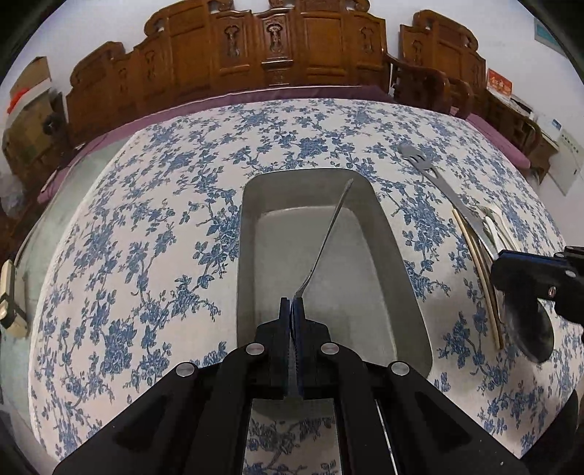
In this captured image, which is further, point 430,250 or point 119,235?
point 119,235

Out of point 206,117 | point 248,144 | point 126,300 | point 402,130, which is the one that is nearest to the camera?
point 126,300

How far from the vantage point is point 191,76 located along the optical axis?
84.7 centimetres

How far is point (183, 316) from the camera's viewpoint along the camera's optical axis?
7.44 inches

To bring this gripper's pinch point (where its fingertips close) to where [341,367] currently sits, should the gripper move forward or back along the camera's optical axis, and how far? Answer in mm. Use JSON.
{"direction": "back", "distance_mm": 62}

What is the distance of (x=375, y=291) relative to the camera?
0.643 feet

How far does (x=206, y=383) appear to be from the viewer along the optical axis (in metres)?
0.067

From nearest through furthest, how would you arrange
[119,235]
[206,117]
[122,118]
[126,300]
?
[126,300], [119,235], [206,117], [122,118]

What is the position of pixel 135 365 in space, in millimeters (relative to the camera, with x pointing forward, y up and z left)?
(157, -114, 151)

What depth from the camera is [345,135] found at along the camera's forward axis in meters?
0.365

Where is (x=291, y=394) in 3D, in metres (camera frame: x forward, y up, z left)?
(0.149, -0.113, 0.000)

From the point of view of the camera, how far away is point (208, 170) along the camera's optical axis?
0.318 m

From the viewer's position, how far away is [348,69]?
87.4 centimetres

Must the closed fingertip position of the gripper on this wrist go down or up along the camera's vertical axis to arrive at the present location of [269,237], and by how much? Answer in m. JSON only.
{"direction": "up", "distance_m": 0.047}

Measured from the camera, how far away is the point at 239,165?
31.9 cm

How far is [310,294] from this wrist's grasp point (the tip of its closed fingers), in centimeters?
6.9

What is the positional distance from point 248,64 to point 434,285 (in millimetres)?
1229

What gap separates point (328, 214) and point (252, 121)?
0.310m

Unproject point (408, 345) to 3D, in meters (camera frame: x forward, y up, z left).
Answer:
(0.147, -0.076, -0.092)

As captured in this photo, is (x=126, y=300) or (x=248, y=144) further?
(x=248, y=144)

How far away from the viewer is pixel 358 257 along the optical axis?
0.217 meters

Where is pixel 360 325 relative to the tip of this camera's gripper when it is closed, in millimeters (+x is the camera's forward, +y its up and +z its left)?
(48, -31, -60)

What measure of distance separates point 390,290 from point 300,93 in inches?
38.52

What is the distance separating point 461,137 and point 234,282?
631 millimetres

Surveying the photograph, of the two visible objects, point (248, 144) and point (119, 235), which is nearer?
point (119, 235)

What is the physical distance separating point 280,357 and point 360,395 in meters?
0.035

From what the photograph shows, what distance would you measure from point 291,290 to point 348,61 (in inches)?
48.73
